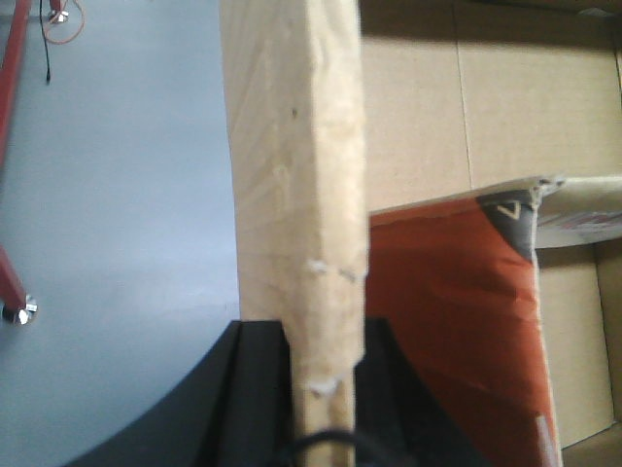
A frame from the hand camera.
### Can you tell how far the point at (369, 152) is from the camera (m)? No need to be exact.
0.30 metres

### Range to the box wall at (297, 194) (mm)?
101 millimetres

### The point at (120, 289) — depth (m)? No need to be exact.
1.06 metres

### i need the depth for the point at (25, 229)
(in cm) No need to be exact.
106 centimetres

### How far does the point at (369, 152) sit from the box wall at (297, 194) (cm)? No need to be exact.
20 centimetres

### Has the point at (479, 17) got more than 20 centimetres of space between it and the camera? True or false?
true

